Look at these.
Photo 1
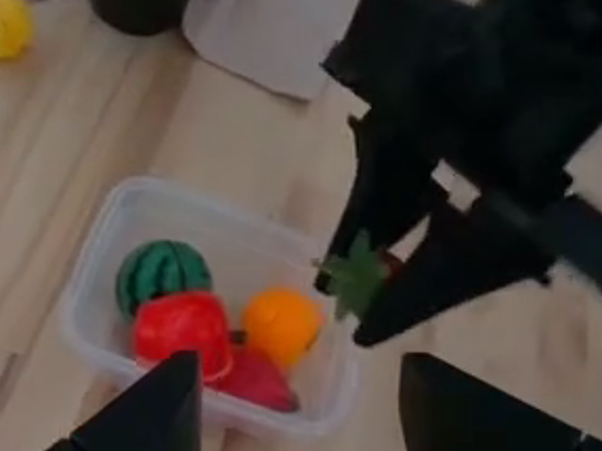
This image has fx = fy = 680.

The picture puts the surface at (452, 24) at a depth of 22.0 centimeters.
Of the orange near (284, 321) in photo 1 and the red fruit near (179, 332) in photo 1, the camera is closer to the red fruit.
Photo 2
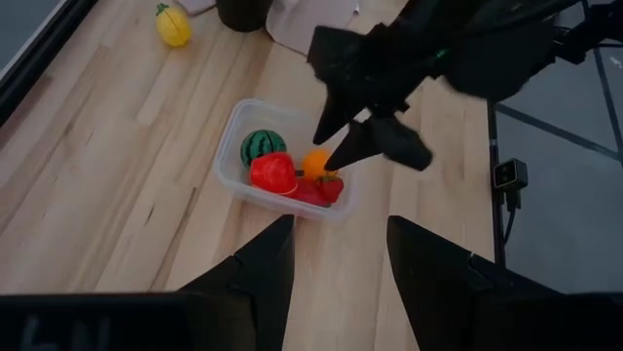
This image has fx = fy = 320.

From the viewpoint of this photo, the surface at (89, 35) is 46.2 centimeters away.
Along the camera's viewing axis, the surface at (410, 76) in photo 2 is 28.1 centimeters out.
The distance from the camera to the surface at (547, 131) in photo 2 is 201.2 centimeters.
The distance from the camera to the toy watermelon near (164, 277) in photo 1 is 41.0 centimeters.
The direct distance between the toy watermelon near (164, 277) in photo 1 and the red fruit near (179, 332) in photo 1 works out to 4.9 centimeters.
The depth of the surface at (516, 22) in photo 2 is 19.6 centimeters.
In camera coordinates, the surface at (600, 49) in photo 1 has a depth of 25.2 centimeters.
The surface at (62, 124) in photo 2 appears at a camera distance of 40.7 centimeters.
